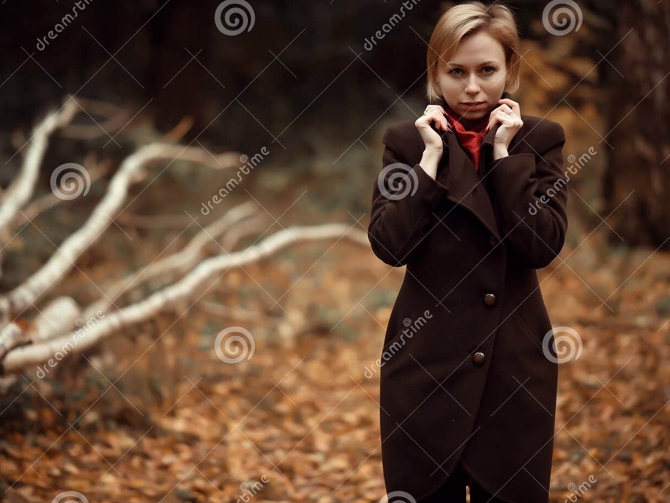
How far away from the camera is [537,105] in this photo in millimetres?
6737

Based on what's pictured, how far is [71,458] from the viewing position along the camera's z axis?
13.5 ft

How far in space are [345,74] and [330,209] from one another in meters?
2.87

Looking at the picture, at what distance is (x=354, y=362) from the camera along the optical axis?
17.6 feet

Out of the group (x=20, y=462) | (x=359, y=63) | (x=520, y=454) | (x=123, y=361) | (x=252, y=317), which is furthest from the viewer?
(x=359, y=63)

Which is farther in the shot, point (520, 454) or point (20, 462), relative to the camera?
point (20, 462)

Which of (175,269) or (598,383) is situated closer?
(598,383)

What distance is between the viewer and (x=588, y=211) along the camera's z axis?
21.6 ft

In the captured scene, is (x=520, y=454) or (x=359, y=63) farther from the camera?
(x=359, y=63)

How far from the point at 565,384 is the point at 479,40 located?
3152 millimetres

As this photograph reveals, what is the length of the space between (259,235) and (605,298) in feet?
10.5

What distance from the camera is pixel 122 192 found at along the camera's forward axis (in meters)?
5.22

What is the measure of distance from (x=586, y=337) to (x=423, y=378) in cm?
335

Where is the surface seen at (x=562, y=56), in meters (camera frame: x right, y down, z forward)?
(2.01, -1.72, 6.78)

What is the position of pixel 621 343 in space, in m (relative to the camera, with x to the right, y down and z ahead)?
(1.90, 0.61, 5.02)

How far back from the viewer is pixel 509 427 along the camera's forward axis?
2124mm

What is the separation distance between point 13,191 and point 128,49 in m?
5.29

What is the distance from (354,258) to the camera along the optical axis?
697 centimetres

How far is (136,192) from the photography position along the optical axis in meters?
8.26

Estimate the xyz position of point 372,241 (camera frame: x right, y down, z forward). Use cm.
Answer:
(11, -3, 215)

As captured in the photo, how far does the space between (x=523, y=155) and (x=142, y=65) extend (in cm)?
839

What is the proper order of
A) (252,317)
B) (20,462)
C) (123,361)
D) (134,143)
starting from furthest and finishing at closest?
(134,143)
(252,317)
(123,361)
(20,462)

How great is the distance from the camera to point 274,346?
5.65m
